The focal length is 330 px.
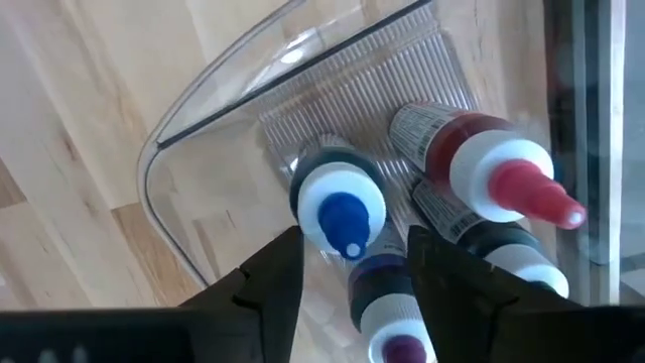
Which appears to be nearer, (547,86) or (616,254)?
(547,86)

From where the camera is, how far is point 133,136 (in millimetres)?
188

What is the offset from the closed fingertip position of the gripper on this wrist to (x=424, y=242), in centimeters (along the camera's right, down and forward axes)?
(1.7, -0.2, -2.0)

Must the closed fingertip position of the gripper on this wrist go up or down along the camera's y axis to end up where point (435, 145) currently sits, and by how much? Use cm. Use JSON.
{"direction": "up", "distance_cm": 3.2}

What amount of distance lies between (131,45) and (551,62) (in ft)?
0.759

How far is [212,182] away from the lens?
198mm

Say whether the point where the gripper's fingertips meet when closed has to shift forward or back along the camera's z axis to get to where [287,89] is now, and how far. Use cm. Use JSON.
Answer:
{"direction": "forward", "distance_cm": 7.4}

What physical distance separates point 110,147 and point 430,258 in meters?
0.190

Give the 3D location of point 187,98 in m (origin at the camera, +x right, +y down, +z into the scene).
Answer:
(-0.077, -0.047, 0.183)

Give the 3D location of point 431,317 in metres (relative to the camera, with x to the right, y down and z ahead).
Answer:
(0.028, 0.035, 0.085)

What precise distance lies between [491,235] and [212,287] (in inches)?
4.18

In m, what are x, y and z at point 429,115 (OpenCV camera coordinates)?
(0.045, -0.029, 0.140)

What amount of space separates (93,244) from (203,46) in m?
0.145

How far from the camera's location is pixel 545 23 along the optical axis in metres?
0.176

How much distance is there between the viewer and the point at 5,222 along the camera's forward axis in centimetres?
20.1

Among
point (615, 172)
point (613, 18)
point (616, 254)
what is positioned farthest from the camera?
point (616, 254)

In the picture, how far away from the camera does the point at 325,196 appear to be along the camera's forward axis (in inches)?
4.06

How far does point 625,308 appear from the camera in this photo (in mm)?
36

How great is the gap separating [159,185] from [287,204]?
7.9 cm

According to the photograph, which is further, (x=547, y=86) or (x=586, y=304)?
(x=586, y=304)

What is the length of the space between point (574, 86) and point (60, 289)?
0.345m

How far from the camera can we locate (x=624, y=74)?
0.611 ft

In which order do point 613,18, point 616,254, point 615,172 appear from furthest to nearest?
point 616,254 → point 615,172 → point 613,18

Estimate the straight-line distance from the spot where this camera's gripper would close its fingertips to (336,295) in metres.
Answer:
0.132

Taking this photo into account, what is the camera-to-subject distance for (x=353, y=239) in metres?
0.090

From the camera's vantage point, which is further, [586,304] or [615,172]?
[586,304]

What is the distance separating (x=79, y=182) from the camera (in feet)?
0.640
